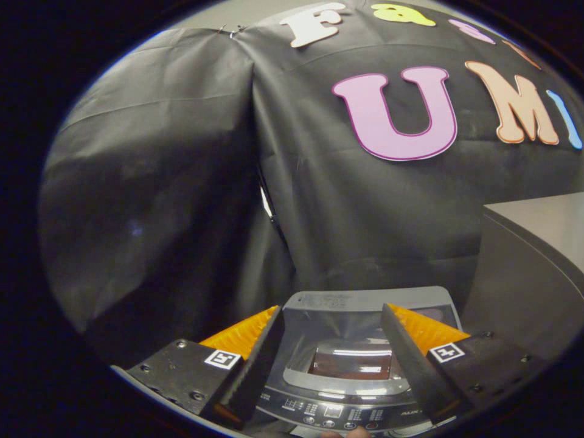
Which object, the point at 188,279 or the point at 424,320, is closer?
the point at 424,320

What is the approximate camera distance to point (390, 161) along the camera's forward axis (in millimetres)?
305

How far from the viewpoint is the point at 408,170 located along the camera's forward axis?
293mm

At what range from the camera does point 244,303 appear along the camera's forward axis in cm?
43.3

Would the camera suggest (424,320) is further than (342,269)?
No

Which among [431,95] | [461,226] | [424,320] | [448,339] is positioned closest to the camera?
[448,339]

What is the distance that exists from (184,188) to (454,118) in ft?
1.689

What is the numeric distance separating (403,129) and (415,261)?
291mm

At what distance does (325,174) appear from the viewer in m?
0.365

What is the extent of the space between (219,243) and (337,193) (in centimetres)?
27.9

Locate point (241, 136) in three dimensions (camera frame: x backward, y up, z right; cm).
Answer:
(-42.0, 21.8, -12.7)

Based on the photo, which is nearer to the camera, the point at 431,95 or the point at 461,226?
the point at 431,95

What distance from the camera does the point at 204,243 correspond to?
393 mm

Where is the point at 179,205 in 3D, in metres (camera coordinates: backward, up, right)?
(-0.344, 0.031, -0.221)

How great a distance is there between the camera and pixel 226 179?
42.7cm

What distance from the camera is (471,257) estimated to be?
0.879 feet

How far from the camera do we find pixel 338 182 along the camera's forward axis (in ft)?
1.177

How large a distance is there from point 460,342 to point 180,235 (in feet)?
1.375

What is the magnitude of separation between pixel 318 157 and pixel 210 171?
22.9 cm

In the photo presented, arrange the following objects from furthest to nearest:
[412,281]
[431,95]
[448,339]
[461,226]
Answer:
[412,281], [461,226], [431,95], [448,339]

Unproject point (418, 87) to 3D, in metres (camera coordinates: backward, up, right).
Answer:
(-0.218, 0.271, 0.198)

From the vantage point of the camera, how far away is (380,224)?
1.133ft

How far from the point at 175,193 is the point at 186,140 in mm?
123
